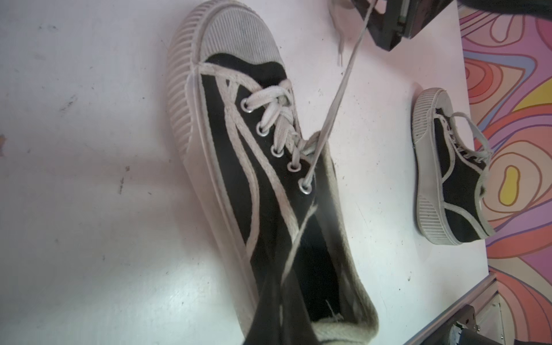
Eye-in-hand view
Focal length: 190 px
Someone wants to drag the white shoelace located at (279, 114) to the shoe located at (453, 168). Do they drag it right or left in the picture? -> right
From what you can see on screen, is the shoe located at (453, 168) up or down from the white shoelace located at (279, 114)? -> down
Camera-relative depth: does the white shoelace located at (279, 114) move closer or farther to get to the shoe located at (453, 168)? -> farther
